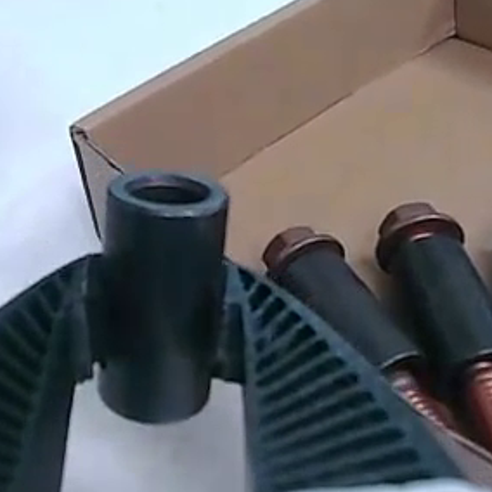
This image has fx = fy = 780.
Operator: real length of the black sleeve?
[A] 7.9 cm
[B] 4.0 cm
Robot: [B] 4.0 cm
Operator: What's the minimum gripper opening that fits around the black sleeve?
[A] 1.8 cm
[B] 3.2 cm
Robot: [A] 1.8 cm
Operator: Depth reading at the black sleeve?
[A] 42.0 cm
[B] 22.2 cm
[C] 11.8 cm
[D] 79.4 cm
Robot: [C] 11.8 cm
